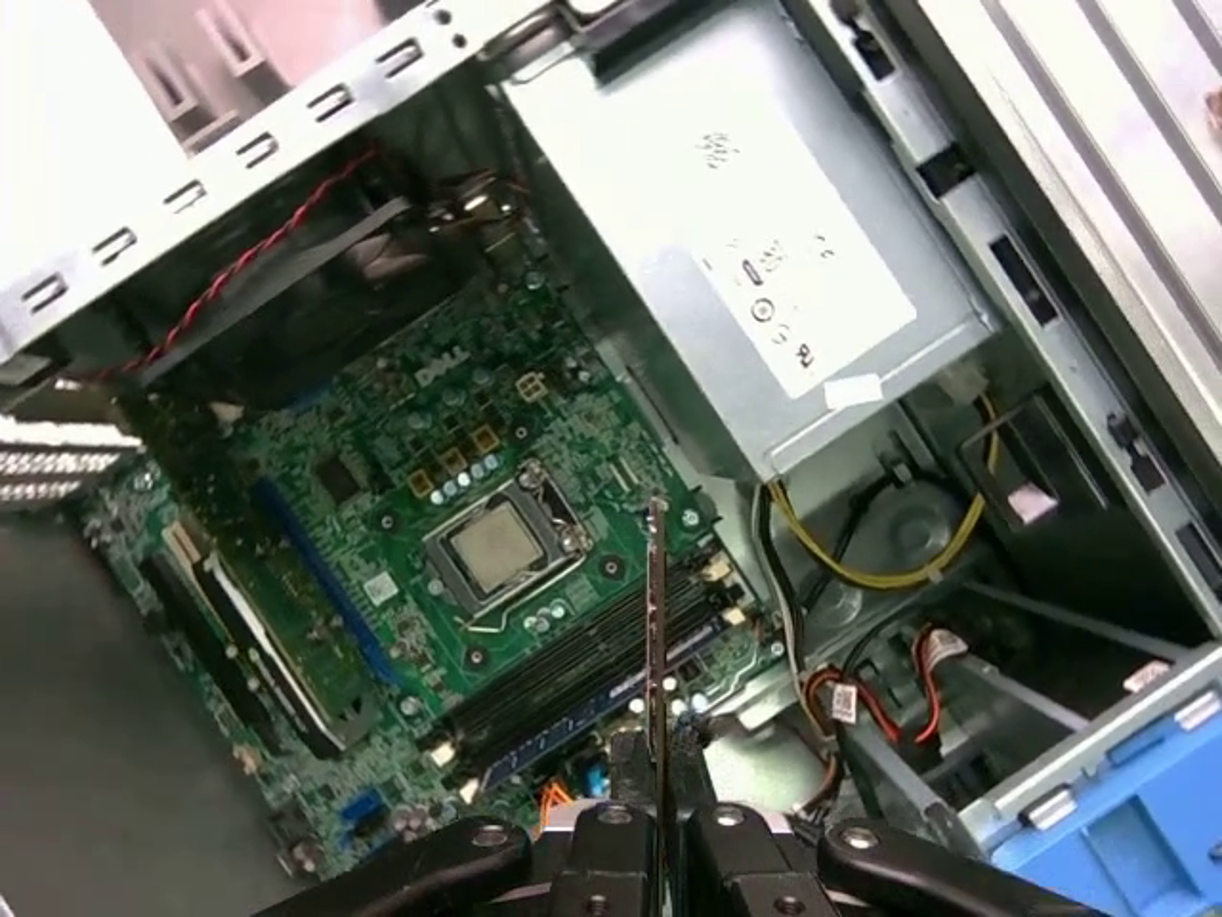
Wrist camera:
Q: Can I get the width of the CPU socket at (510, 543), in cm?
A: 4.6 cm.
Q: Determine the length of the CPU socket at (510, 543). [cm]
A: 6.6 cm.
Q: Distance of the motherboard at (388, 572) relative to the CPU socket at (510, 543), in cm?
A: 6.0 cm.
